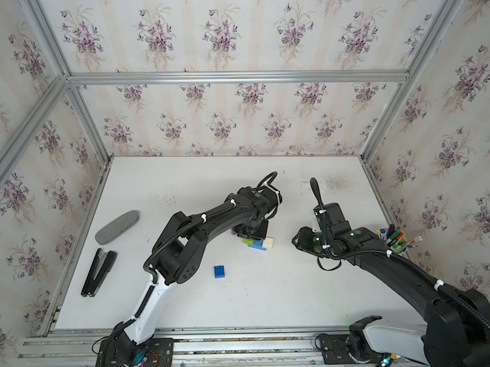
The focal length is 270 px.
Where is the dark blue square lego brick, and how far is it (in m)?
(219, 269), 0.877 m
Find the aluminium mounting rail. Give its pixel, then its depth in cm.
(194, 345), 76.5 cm
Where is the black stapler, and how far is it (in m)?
(104, 262), 0.880 m
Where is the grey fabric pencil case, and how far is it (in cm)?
(113, 229), 94.6 cm
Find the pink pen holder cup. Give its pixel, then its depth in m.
(396, 241), 0.848 m
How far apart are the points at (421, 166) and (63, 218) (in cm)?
126.4
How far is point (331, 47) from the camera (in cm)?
92.5
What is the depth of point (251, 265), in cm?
90.7
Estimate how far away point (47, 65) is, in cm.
86.7
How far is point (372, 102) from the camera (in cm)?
107.2
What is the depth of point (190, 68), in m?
0.965
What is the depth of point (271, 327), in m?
0.796
